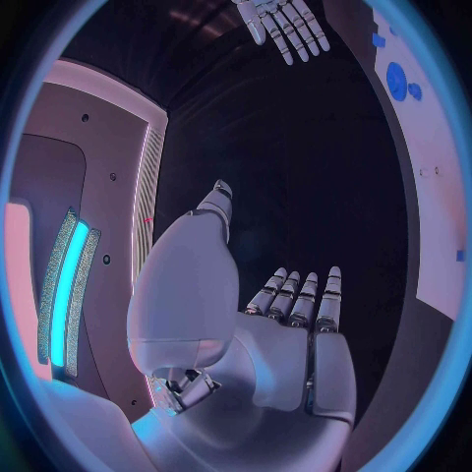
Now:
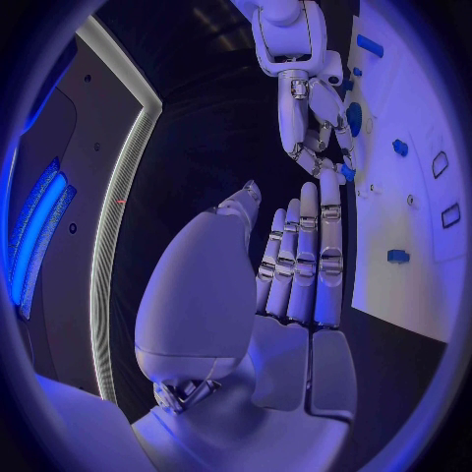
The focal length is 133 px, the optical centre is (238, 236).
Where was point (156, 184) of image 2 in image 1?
[180, 193]
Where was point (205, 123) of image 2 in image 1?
[215, 117]
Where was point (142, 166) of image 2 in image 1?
[161, 180]
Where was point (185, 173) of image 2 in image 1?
[206, 175]
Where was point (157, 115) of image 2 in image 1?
[165, 125]
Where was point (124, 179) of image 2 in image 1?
[147, 197]
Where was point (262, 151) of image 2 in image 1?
[283, 130]
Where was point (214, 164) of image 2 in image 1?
[235, 157]
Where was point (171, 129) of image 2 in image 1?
[182, 134]
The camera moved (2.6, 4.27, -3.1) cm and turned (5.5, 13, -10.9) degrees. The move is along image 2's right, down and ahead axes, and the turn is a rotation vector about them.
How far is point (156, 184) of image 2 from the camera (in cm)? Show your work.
Match in image 1: (180, 193)
Lens distortion: too large to triangulate
Depth by eye ≈ 87.8 cm
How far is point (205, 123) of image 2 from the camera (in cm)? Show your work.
Match in image 1: (215, 117)
Lens distortion: too large to triangulate
Depth by eye ≈ 80.1 cm
